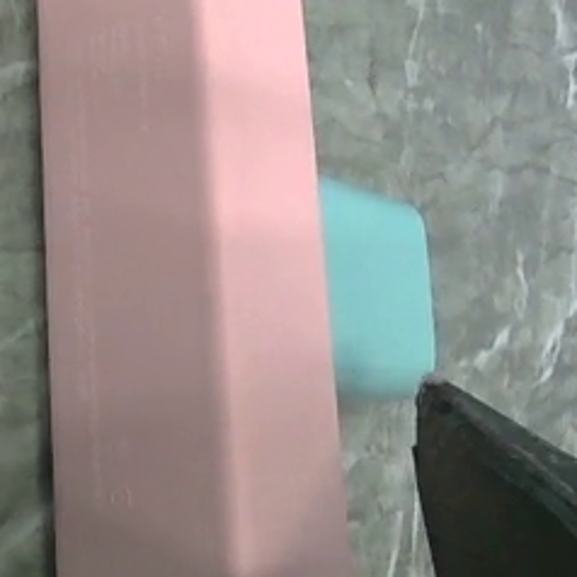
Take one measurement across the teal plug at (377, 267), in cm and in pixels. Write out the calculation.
Physical span ≈ 3.8 cm
Opposite edges: (372, 196), (388, 396)
Span in the image = √((388 − 372)² + (396 − 196)²) = 201 px
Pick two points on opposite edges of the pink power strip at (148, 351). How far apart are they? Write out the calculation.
Physical span ≈ 4.7 cm
Opposite edges: (49, 355), (327, 345)
Span in the image = √((327 − 49)² + (355 − 345)²) = 278 px
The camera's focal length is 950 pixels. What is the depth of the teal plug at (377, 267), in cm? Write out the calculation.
Depth = focal length × physical span / span in the image = 950 × 3.8 / 201 = 18.0 cm
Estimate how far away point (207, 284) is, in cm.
14.2
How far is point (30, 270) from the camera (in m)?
0.18
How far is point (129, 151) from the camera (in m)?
0.16
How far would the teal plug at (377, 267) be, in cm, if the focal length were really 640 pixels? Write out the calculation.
Depth = focal length × physical span / span in the image = 640 × 3.8 / 201 = 12.1 cm
